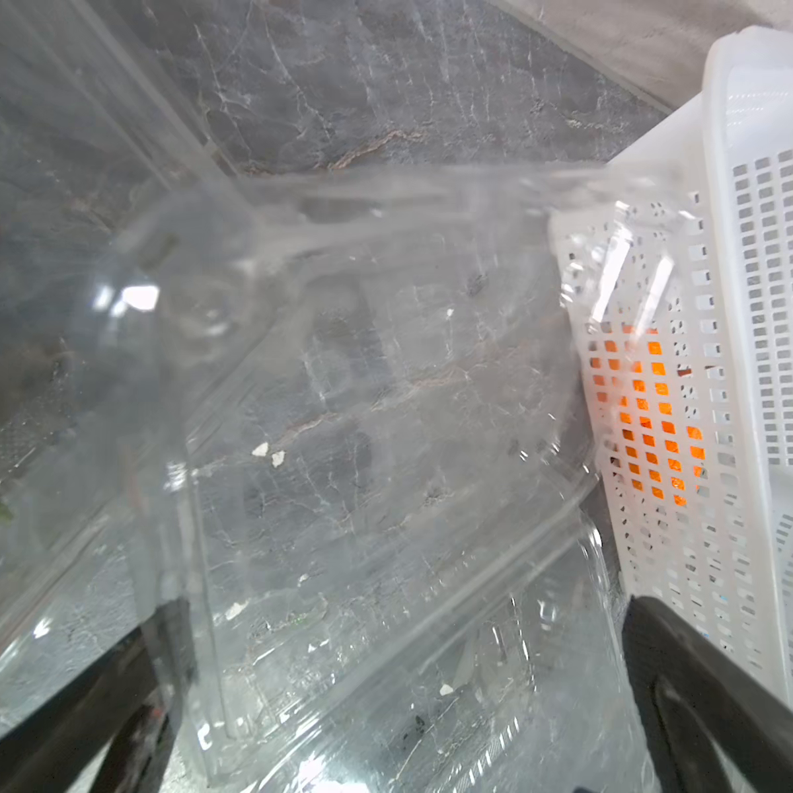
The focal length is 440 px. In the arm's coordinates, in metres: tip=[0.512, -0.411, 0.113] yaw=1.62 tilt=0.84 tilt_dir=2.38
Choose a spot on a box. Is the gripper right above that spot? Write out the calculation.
Box: pixel (362, 412)
Where the gripper would land: (261, 539)
Error right in the picture ~ 0.042 m
Error up in the picture ~ 0.044 m
Picture right, in the arm's axes = (cos(yaw), sin(yaw)) = (cos(1.62), sin(1.62)) = (-0.049, 0.999)
Picture up, in the arm's axes = (-sin(yaw), cos(yaw)) = (-0.999, -0.049)
Move = error right * picture right + error up * picture up = 0.042 * (-0.049, 0.999) + 0.044 * (-0.999, -0.049) = (-0.046, 0.040) m
Goal = tip + move = (0.512, -0.411) + (-0.046, 0.040) = (0.466, -0.371) m
Length of the move = sqrt((-0.046)**2 + 0.040**2) = 0.061 m
Lined up (within 0.02 m)? 0.061 >= 0.02, so no
